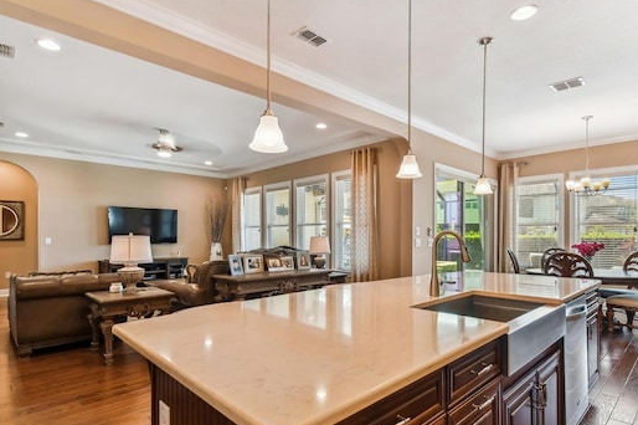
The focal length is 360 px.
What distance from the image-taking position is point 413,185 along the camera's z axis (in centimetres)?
505

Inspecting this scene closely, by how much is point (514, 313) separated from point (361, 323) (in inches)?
49.1

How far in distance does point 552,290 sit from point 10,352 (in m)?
5.01

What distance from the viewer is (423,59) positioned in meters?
3.37

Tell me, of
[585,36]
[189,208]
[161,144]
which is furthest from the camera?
[189,208]

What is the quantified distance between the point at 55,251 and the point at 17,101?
354 centimetres

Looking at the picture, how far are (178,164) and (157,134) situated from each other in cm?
266

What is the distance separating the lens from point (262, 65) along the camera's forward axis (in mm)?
3254

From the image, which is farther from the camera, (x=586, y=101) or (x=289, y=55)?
(x=586, y=101)

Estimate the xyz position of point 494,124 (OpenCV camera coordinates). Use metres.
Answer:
(2.53, -1.26, 5.29)

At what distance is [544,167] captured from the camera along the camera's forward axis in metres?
6.57

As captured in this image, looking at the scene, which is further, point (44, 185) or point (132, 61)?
point (44, 185)

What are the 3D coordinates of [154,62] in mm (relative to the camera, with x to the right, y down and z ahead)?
(-1254, -1137, 2785)

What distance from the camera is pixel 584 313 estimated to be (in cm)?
239

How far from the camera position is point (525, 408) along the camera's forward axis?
1691 mm

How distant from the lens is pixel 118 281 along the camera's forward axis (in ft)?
13.6

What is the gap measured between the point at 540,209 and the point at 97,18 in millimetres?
6985

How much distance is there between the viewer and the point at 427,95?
4239 mm

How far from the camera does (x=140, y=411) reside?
251cm

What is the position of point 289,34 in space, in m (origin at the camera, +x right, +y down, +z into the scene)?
(-0.24, -1.43, 2.96)

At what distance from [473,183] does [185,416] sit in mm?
6396

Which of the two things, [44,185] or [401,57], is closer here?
[401,57]

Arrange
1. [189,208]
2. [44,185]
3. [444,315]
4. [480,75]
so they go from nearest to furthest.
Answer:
[444,315], [480,75], [44,185], [189,208]
